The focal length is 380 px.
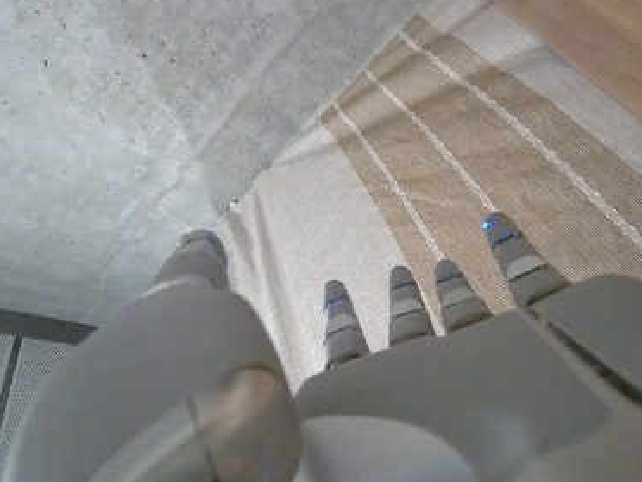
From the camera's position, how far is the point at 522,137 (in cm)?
58.9

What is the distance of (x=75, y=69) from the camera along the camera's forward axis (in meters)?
0.793

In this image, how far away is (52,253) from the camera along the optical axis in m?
1.067

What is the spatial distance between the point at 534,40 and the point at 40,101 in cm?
95.4

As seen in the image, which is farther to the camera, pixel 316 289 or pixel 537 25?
pixel 316 289

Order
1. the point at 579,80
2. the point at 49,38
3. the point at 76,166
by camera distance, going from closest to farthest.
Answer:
1. the point at 579,80
2. the point at 49,38
3. the point at 76,166

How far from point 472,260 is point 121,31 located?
0.767m

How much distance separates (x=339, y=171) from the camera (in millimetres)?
861

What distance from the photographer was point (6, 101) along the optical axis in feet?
2.609

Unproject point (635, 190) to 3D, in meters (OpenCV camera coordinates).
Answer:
(0.391, -0.057, 0.463)

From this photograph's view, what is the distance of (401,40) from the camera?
0.872 meters

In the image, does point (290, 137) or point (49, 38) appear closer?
point (49, 38)

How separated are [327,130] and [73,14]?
21.22 inches

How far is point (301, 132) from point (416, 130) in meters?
0.368

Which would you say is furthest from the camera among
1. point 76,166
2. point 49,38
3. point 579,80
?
point 76,166

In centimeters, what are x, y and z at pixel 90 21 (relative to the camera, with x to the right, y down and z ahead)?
(-43.6, -38.3, 74.5)

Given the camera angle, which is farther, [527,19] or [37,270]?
[37,270]

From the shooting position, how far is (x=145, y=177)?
3.264 feet

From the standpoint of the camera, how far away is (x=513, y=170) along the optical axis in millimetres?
581

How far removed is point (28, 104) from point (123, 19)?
10.33 inches

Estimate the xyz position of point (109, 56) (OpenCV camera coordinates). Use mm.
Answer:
(-426, -344, 793)

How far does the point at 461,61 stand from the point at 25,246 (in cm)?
113.1

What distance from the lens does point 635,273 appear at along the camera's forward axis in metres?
0.435
